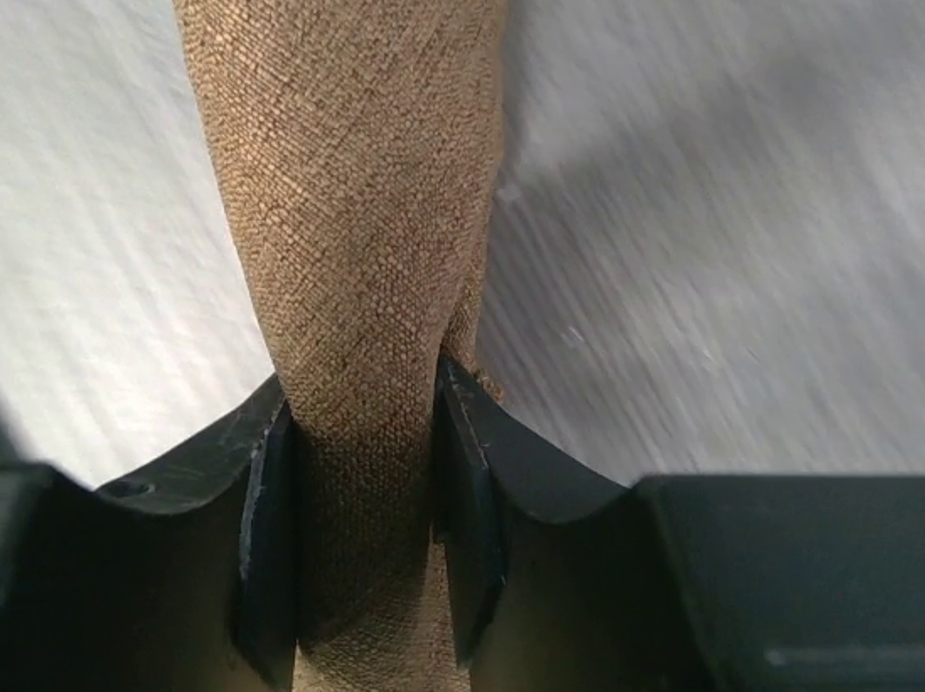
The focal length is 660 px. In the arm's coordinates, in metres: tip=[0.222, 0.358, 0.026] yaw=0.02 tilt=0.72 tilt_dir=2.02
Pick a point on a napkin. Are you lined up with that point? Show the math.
Napkin: pixel (344, 177)
Going straight down, the gripper lands at: (394, 358)
Offset right in the picture ≈ 0.009 m (measured parallel to the ground, though from here the point appears left of the landing spot)
Offset up in the picture ≈ 0.047 m
Picture right, in the arm's axes = (cos(yaw), sin(yaw)) = (cos(0.02), sin(0.02)) = (1.000, 0.020)
Picture up, in the arm's axes = (-sin(yaw), cos(yaw)) = (-0.020, 1.000)
Move = offset right · picture right + offset up · picture up = 0.009 · (1.000, 0.020) + 0.047 · (-0.020, 1.000) = (0.008, 0.047) m
New position = tip + move = (0.222, 0.358) + (0.008, 0.047) = (0.230, 0.405) m
Distance to move = √(0.008² + 0.047²) = 0.048 m
Lined up (within 0.02 m)? 0.048 ≥ 0.02, so no
